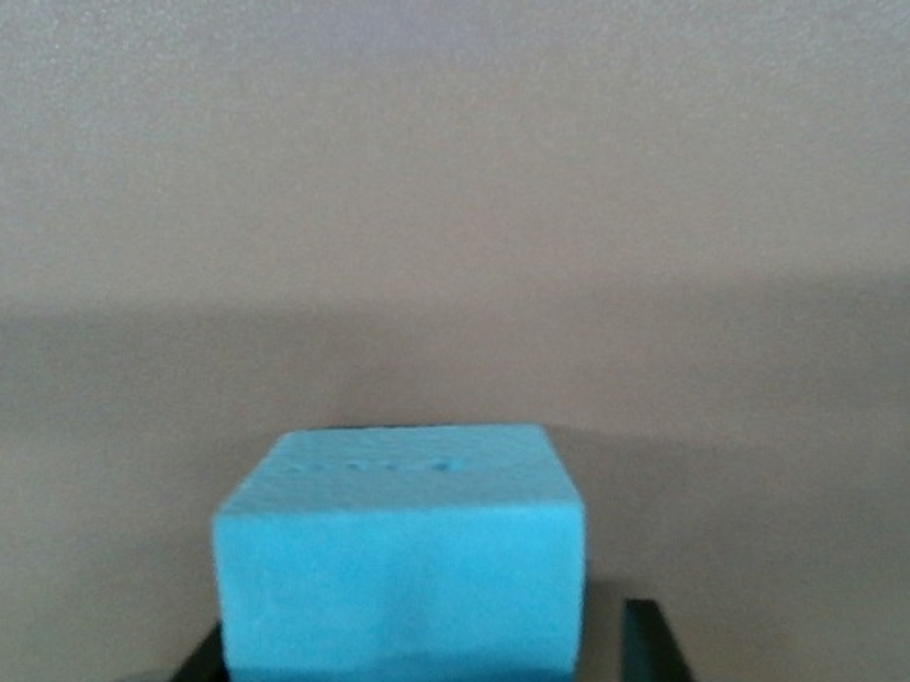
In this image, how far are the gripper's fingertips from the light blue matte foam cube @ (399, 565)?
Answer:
I'd put it at 5.9 centimetres.
